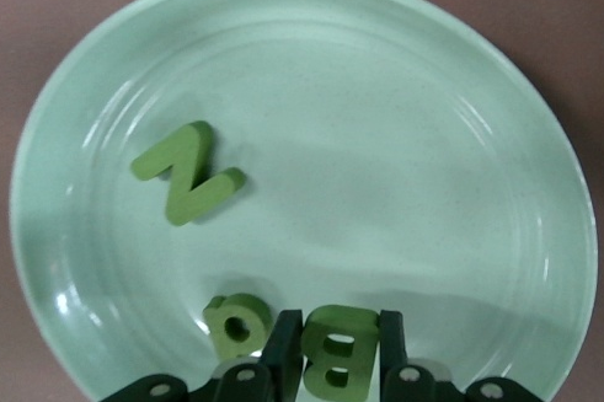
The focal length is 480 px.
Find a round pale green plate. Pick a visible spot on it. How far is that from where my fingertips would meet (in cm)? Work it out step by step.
Where the fingertips would meet: at (339, 356), depth ≈ 16.4 cm
Round pale green plate: at (416, 188), depth ≈ 17.0 cm
Ahead = object depth − fingertip depth = 17.0 − 16.4 = 0.6 cm
Right of the fingertips ≈ 2.7 cm
Down from the fingertips ≈ -5.8 cm
Distance = √(ahead² + right² + down²) = √(0.6² + 2.7² + (-5.8)²) = 6.4 cm
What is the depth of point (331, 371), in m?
0.154
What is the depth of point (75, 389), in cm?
22.3
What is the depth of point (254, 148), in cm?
17.2
